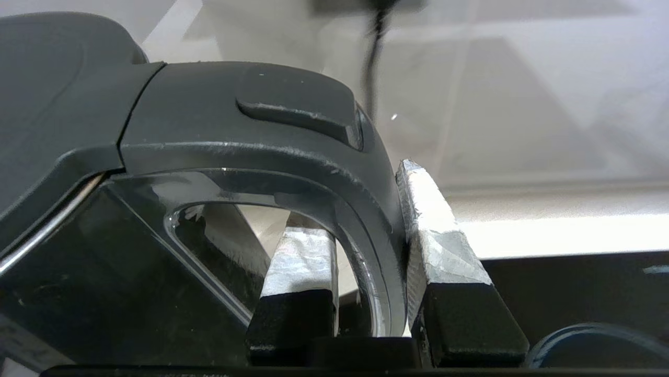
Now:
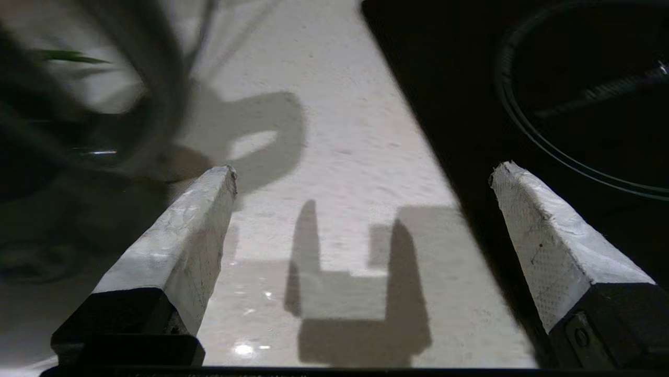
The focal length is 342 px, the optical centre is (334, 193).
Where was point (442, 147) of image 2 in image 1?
out of view
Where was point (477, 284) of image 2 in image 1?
out of view
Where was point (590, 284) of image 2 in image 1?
on the gripper
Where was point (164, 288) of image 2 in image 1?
on the gripper
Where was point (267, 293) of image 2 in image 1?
out of view
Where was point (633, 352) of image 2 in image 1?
on the gripper
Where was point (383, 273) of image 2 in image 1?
out of view
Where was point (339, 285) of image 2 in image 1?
out of view
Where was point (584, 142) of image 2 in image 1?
out of view
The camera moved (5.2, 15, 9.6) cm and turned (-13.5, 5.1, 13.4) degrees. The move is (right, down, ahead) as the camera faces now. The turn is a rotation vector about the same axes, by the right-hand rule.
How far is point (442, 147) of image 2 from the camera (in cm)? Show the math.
In image 1: out of view, so can't triangulate
Estimated depth: about 23.8 cm
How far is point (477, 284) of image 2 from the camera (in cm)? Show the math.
In image 1: out of view, so can't triangulate
Estimated depth: about 19.4 cm
